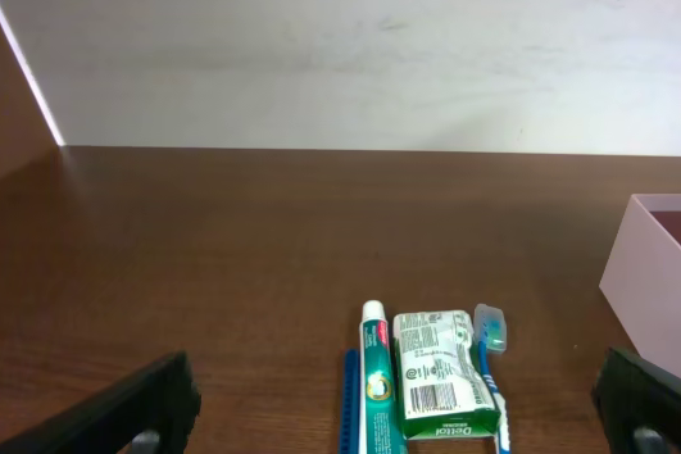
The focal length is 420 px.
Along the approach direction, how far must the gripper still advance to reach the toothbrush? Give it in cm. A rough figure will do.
17
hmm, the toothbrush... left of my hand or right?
right
